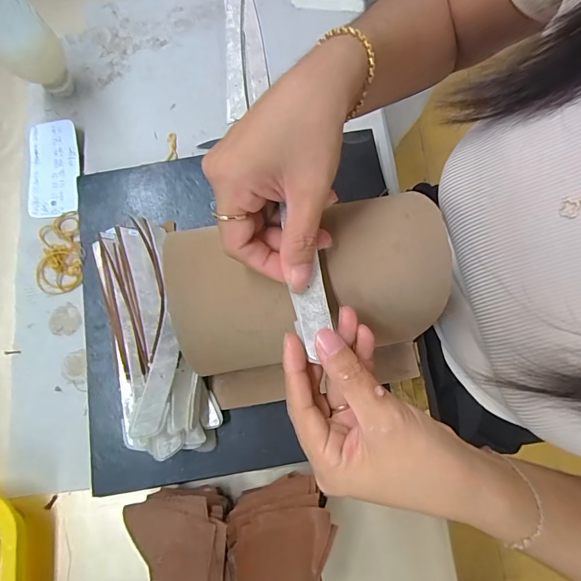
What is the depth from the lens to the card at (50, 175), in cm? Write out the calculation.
Opposite edges: (55, 120), (53, 218)
Real size across the view ≈ 10.3 cm
Size in the image = √((55 − 53)² + (218 − 120)²) = 98 px
Focal length ≈ 400 px
Depth = focal length × real size ÷ size in the image = 400 × 10.3 ÷ 98 = 42.0 cm
